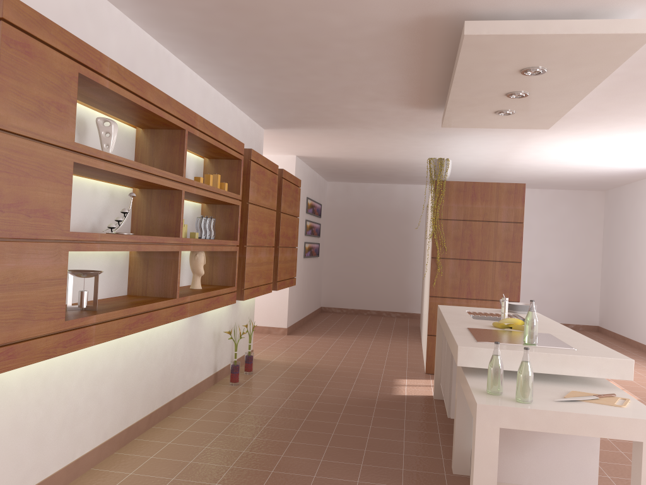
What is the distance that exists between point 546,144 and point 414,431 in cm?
374

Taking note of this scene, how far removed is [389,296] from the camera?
10525 millimetres

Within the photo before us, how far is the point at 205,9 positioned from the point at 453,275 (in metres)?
3.73

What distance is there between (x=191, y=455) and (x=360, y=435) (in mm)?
1141

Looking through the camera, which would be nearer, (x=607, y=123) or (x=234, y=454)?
(x=234, y=454)

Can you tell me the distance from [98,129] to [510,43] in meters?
2.09

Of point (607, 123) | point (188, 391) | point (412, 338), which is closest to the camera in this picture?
point (188, 391)

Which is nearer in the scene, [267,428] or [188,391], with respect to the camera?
[267,428]

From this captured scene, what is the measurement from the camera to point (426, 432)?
3.90 m

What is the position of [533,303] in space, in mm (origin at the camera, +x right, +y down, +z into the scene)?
(1111, 322, 2956)

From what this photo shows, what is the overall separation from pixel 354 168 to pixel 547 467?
6.51 metres

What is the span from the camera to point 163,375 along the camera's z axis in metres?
3.88

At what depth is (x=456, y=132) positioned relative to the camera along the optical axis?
5.74 m

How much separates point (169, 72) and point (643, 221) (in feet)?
24.1

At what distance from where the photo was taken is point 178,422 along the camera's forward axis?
12.6 feet

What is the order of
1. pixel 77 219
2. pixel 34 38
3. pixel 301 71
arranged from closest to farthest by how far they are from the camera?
pixel 34 38, pixel 77 219, pixel 301 71

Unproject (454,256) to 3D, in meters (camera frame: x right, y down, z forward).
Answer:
(1.35, 0.15, 5.75)

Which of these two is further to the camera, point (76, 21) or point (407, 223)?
point (407, 223)

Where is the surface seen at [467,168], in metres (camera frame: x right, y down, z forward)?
(2.12, -1.08, 8.19)

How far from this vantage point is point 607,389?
106 inches

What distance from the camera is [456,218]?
18.9 feet

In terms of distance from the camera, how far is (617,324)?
9.03m

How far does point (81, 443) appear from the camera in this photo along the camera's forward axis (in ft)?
9.60
